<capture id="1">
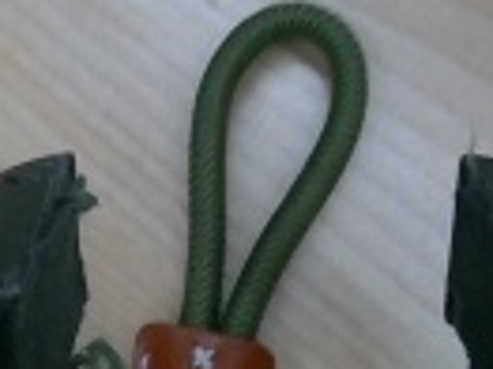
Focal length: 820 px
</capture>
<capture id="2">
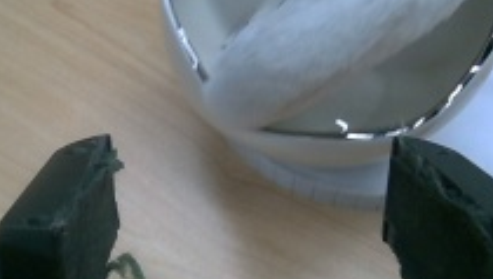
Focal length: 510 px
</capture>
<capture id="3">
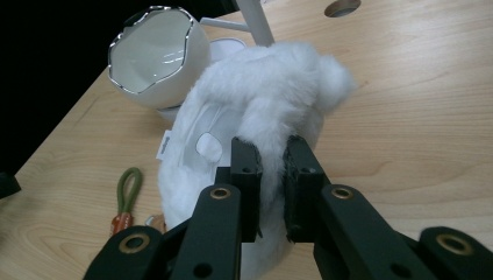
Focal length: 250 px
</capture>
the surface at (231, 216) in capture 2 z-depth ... 243 millimeters
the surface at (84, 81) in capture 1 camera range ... 165 millimeters
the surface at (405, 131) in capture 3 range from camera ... 210 millimeters
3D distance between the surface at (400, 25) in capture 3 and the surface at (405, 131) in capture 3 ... 154 millimeters
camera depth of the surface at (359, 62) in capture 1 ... 155 millimeters
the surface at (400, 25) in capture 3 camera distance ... 288 millimeters
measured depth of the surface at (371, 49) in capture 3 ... 283 millimeters
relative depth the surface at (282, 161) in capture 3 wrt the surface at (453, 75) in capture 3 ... -133 millimeters
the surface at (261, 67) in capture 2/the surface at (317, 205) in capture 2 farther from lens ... the surface at (317, 205) in capture 2
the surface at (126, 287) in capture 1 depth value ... 156 millimeters
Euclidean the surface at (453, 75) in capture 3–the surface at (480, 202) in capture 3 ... 121 millimeters
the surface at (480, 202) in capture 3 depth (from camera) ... 162 millimeters
